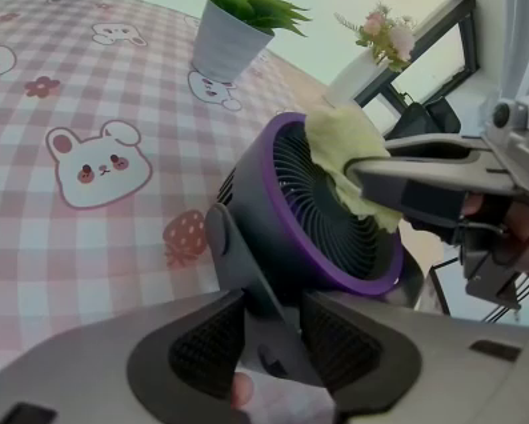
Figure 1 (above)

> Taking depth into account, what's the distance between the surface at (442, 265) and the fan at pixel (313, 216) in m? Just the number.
2.939
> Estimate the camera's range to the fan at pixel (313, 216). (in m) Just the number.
0.143
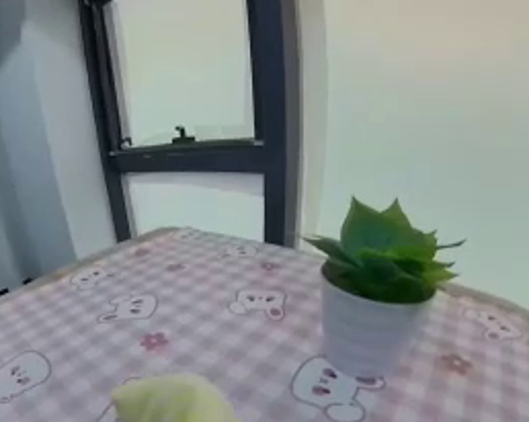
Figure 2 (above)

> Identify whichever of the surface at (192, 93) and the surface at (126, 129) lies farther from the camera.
surface at (126, 129)
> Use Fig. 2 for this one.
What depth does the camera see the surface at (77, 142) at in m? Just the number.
1.311
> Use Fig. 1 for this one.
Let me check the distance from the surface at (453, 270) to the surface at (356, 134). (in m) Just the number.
2.990
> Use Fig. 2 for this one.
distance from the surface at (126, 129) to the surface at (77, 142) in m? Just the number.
0.239
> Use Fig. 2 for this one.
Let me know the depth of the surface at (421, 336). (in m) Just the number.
0.357
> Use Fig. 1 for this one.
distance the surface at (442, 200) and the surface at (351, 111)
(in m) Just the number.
0.077
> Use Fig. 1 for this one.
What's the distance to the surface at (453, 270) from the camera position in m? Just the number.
1.900
